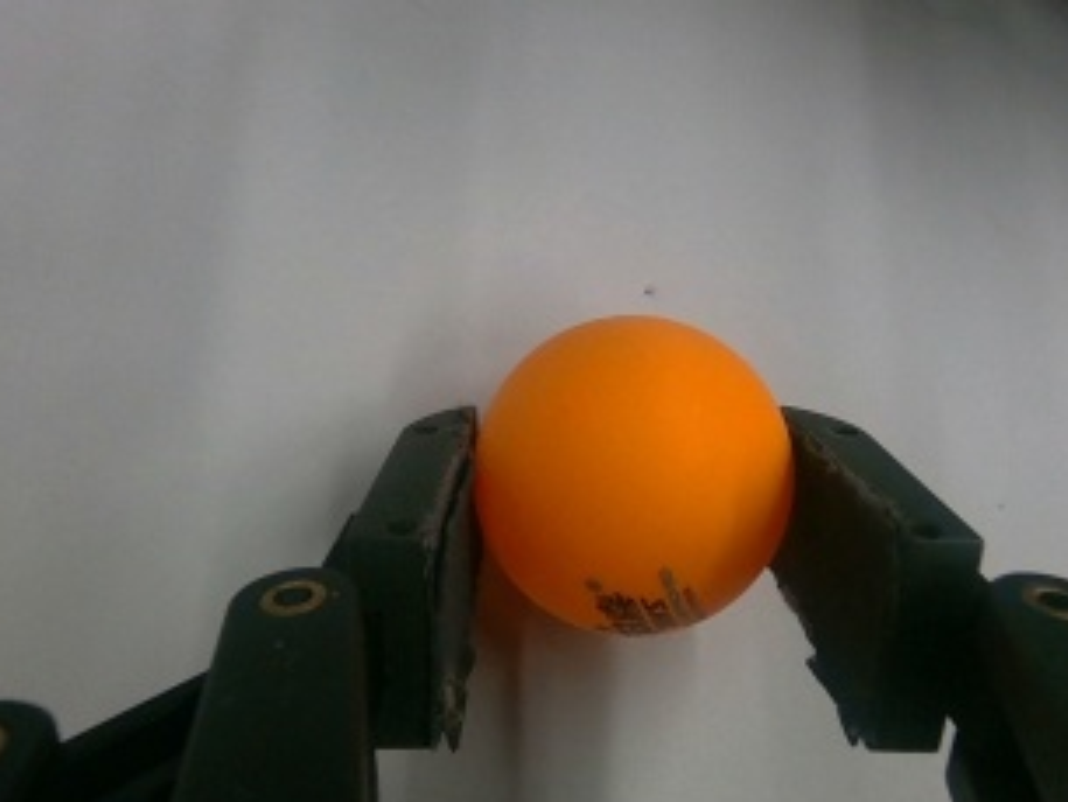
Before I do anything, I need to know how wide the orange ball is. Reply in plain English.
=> A grasp on the orange ball requires a jaw opening of about 3.3 cm.
